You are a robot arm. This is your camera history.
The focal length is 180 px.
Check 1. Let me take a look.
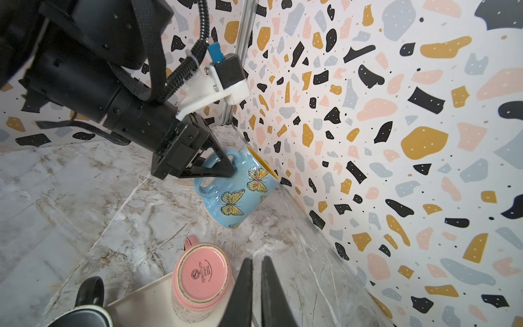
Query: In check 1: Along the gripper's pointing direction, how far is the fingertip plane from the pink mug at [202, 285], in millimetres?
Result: Approx. 100 mm
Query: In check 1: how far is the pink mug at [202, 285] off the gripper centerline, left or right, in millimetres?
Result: 77 mm left
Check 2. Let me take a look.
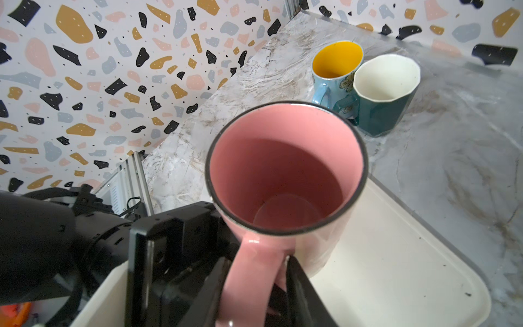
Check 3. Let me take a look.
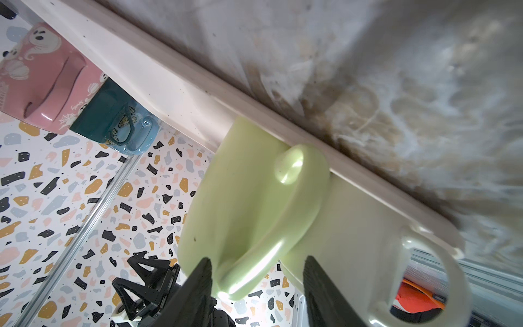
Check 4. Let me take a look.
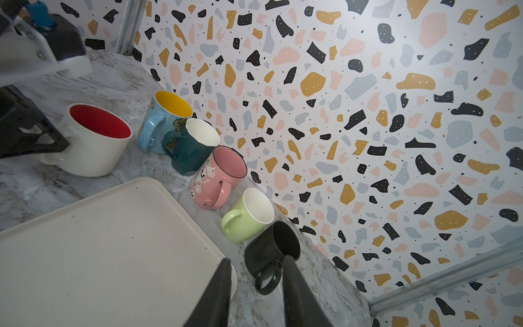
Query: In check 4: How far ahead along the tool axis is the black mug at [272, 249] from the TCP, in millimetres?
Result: Approx. 184 mm
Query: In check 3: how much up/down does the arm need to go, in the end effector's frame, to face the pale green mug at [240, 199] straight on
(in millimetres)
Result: 23 mm up
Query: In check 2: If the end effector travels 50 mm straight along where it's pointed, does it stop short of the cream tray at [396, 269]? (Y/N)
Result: Y
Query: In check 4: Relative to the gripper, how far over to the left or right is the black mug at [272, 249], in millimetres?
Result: 32 mm right
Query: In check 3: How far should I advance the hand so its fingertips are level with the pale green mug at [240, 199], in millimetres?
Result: Approx. 23 mm
